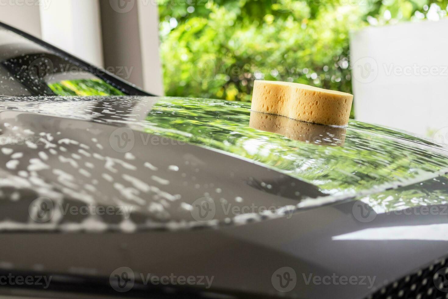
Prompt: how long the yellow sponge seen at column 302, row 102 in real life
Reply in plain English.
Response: The estimated length of the yellow sponge seen at column 302, row 102 is 18.5 centimeters.

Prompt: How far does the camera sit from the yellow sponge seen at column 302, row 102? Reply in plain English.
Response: Seen from the camera, the yellow sponge seen at column 302, row 102 lies at a depth of 101.1 centimeters.

